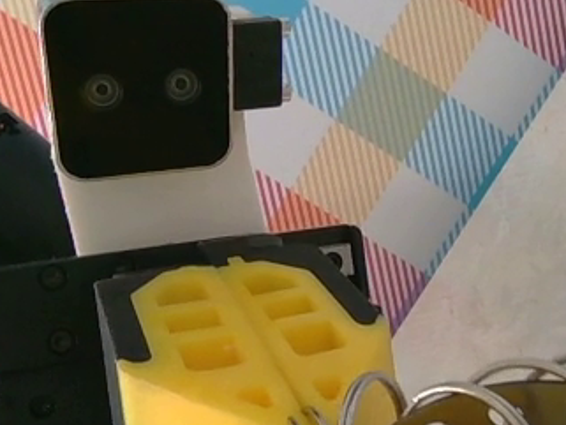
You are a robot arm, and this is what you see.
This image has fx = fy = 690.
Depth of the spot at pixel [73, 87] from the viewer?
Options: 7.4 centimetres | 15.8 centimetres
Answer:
15.8 centimetres
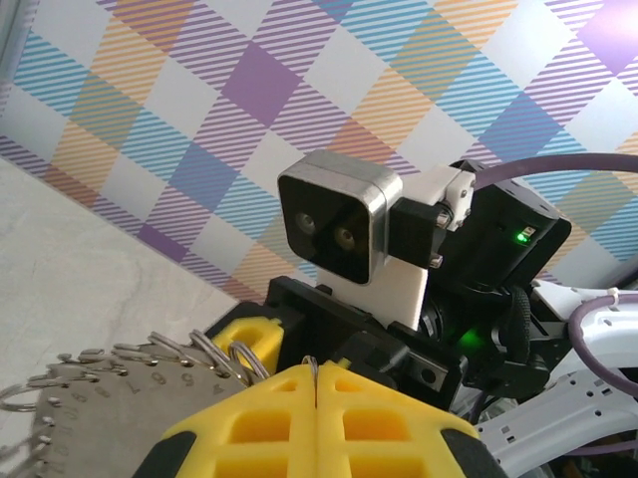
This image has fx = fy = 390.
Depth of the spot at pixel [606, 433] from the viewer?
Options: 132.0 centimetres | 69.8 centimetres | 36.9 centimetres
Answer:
36.9 centimetres
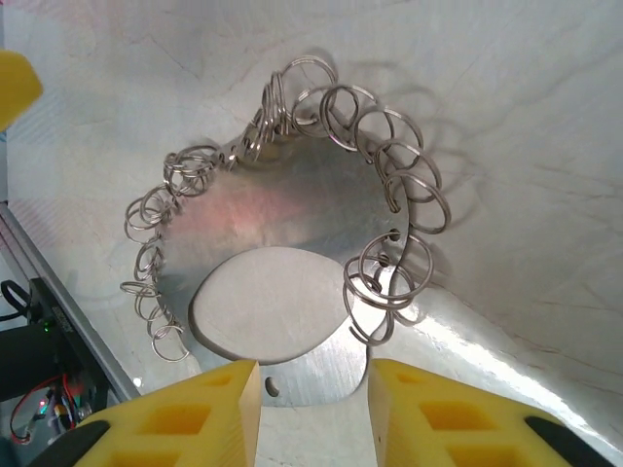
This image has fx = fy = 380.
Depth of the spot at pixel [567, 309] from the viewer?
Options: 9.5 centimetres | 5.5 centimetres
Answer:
9.5 centimetres
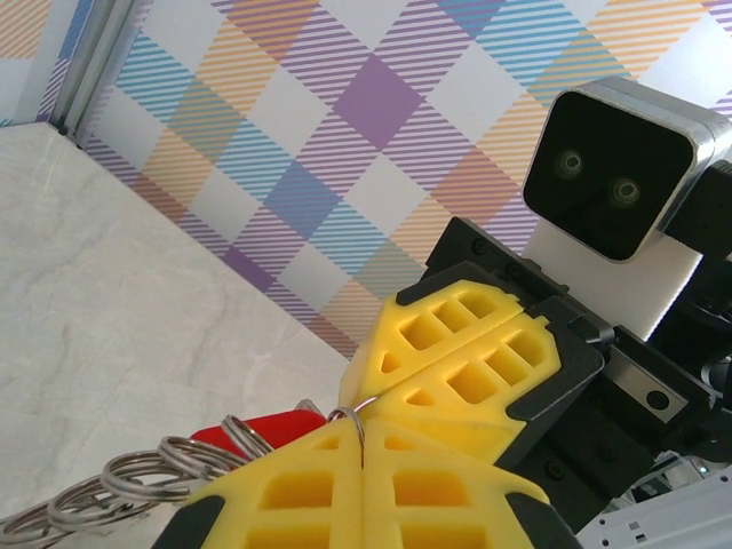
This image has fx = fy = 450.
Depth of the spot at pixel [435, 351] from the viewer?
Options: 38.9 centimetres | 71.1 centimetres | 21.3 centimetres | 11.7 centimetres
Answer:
11.7 centimetres
